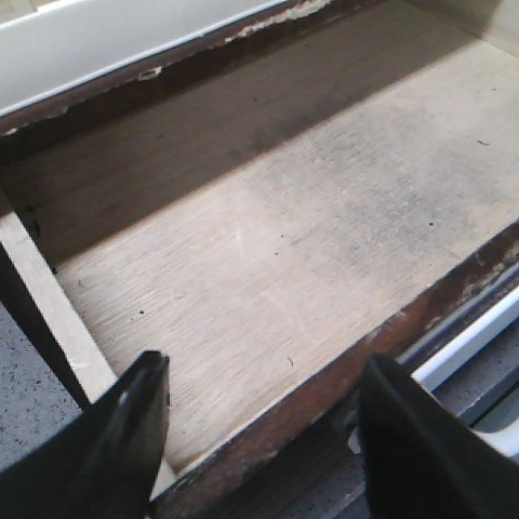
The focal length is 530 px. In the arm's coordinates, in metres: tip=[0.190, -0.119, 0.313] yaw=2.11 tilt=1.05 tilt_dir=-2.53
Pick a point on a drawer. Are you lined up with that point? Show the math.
Drawer: pixel (267, 222)
Spot straight below the gripper: (267, 415)
Error right in the picture ≈ -0.006 m
Error up in the picture ≈ 0.125 m
Picture right, in the arm's axes = (cos(yaw), sin(yaw)) = (cos(2.11), sin(2.11)) = (-0.513, 0.858)
Picture up, in the arm's axes = (-sin(yaw), cos(yaw)) = (-0.858, -0.513)
Move = error right × picture right + error up × picture up = -0.006 × (-0.513, 0.858) + 0.125 × (-0.858, -0.513) = (-0.104, -0.069) m
New position = tip + move = (0.190, -0.119) + (-0.104, -0.069) = (0.086, -0.188) m
Distance to move = √((-0.104)² + (-0.069)²) = 0.125 m
Lined up (within 0.02 m)? 0.125 ≥ 0.02, so no
